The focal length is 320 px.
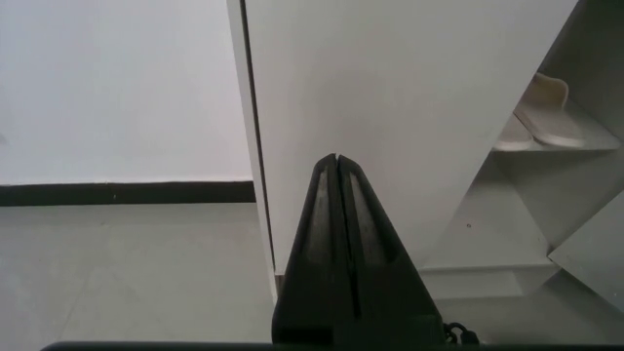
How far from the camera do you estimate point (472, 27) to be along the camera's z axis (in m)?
0.220

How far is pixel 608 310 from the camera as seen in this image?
1.902 ft

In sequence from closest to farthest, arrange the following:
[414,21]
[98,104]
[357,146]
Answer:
[414,21], [357,146], [98,104]

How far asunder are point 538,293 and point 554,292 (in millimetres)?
31

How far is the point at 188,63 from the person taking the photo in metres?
0.499

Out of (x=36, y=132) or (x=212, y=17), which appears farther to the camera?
(x=36, y=132)

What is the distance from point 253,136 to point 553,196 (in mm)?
509

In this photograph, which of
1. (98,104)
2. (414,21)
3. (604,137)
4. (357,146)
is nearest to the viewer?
(414,21)

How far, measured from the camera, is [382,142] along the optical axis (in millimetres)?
290

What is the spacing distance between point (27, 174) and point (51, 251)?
0.165m

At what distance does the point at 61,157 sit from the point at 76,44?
259mm

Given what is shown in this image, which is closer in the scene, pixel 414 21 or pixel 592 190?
pixel 414 21

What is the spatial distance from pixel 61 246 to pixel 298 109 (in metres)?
0.658

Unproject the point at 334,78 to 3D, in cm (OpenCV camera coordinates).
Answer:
(1.8, -7.5, 23.9)

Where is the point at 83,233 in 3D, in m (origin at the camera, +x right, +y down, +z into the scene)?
(-0.472, 0.114, 0.666)

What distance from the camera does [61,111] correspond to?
21.87 inches

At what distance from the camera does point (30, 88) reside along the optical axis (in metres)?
0.525

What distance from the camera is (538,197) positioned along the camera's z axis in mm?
549

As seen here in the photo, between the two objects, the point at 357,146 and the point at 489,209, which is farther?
the point at 489,209

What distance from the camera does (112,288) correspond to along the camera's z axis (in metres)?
0.591

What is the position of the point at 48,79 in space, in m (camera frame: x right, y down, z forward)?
(-0.420, -0.159, 0.515)

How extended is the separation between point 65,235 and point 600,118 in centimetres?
94.9

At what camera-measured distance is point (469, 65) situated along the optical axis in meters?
0.241
